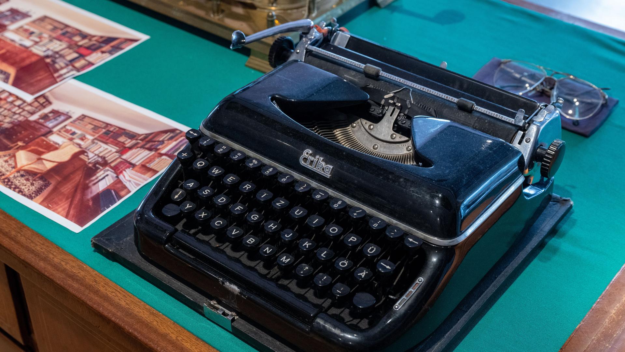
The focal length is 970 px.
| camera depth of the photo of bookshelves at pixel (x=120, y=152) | 107cm |
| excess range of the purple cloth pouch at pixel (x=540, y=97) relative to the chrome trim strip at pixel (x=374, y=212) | 32cm |
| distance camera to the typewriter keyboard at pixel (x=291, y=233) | 85cm |
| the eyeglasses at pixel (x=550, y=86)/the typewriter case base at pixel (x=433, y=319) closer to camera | the typewriter case base |
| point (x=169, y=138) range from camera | 110cm |
